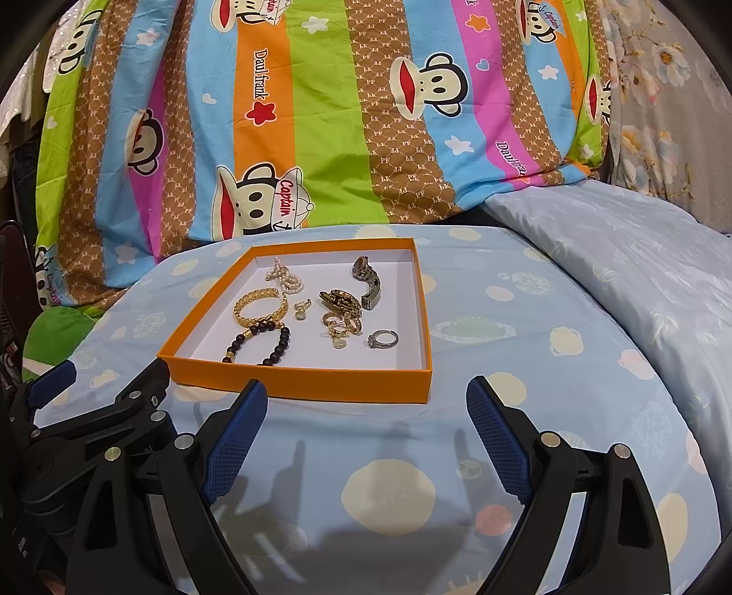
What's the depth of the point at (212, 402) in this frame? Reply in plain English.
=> Measured from the camera, the point at (212, 402) is 181 millimetres away.
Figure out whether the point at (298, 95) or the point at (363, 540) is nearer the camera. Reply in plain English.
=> Looking at the point at (363, 540) and the point at (298, 95), what sits nearer the lens is the point at (363, 540).
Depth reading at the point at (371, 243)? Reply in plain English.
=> Looking through the camera, the point at (371, 243) is about 329 millimetres away.
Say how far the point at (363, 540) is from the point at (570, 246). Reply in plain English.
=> The point at (363, 540) and the point at (570, 246) sit about 369 millimetres from each other.
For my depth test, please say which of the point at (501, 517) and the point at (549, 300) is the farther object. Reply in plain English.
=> Between the point at (501, 517) and the point at (549, 300), the object deeper in the scene is the point at (549, 300).
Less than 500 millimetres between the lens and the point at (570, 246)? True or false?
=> true
